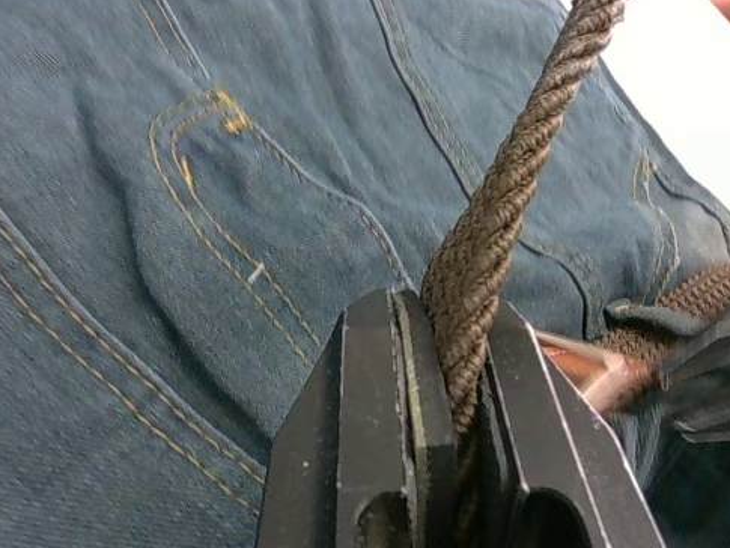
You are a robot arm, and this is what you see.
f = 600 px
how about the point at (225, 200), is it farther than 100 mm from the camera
yep
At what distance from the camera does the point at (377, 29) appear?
The point at (377, 29) sits 246 mm from the camera.
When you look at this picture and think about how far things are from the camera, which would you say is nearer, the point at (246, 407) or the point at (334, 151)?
Checking the point at (246, 407) against the point at (334, 151), the one with less depth is the point at (246, 407).
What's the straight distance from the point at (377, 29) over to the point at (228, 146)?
A straight line from the point at (377, 29) to the point at (228, 146) would be 100 mm long.
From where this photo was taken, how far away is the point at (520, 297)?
Relative to the camera, the point at (520, 297) sits at a depth of 194 mm.
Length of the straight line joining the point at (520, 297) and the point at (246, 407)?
Going straight from the point at (520, 297) to the point at (246, 407) covers 98 mm.
